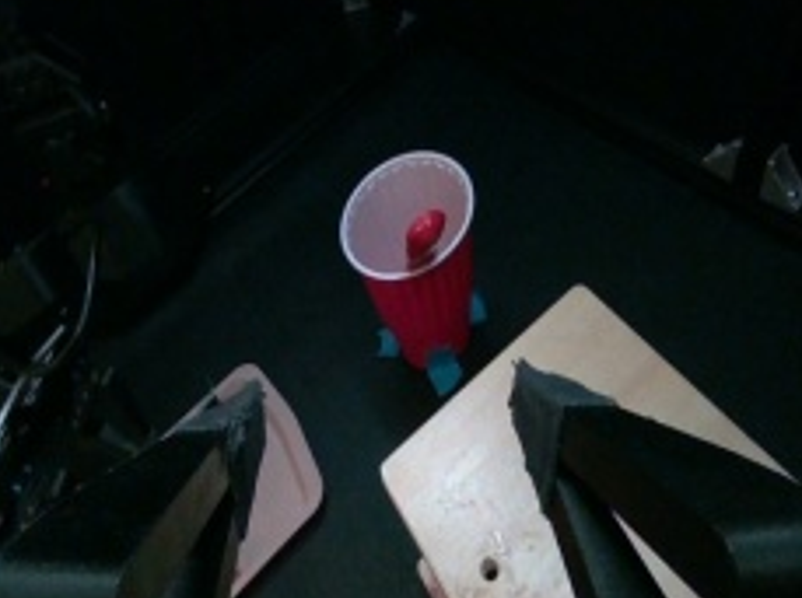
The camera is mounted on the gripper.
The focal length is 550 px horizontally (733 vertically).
Query: What should the robot do to move the red cup at (425, 302) to where the wooden board at (460, 487) is? Give the distances along the camera's left/right, up/down and forward/back. [centimeters]
Result: Right 0.6 centimeters, down 7.6 centimeters, back 11.0 centimeters
Query: If the fingers spread to 4.2 centimeters, is the red cup at (425, 302) narrow enough for them? (Y/N)
Result: N
